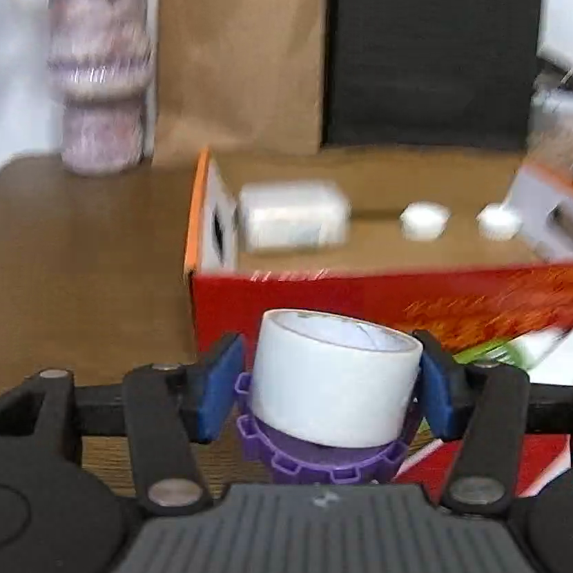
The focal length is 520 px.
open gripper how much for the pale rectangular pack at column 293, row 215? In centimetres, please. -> approximately 9.3cm
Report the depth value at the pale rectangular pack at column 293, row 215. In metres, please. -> approximately 0.427m
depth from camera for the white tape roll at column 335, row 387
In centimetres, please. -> approximately 11.0cm
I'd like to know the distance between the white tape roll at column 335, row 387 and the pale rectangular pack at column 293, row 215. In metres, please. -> approximately 0.321m
